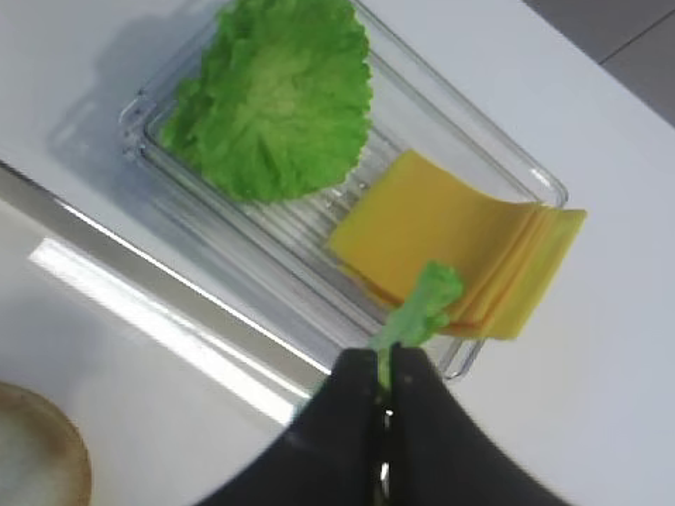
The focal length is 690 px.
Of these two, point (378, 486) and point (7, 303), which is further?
point (7, 303)

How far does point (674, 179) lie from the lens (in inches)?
19.65

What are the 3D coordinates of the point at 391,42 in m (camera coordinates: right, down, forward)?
(0.034, -0.135, 0.442)

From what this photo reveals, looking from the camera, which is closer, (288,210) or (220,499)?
(220,499)

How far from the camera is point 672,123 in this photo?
0.99 m

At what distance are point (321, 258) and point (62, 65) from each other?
0.17m

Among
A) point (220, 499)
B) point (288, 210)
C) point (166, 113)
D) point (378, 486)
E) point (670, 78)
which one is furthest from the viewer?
point (670, 78)

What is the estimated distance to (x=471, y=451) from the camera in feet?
0.27

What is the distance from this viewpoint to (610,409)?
0.43 m

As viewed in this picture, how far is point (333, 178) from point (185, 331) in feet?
0.36

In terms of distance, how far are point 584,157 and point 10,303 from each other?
0.37 metres

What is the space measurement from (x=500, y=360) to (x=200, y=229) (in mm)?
195

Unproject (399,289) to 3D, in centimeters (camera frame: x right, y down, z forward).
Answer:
(3.2, 1.9, 35.7)

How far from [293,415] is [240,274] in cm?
8.1

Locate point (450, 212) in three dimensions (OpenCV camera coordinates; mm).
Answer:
(63, -23, 378)

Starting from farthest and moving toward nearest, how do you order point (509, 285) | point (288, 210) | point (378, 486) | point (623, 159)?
1. point (623, 159)
2. point (288, 210)
3. point (509, 285)
4. point (378, 486)

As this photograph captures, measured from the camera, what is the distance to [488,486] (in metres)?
0.07

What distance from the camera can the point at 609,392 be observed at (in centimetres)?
43.8

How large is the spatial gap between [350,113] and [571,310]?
198mm

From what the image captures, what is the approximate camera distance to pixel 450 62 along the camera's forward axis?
455mm

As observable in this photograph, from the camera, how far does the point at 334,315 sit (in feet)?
1.24

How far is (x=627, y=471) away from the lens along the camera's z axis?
428mm

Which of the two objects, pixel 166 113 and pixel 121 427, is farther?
pixel 121 427
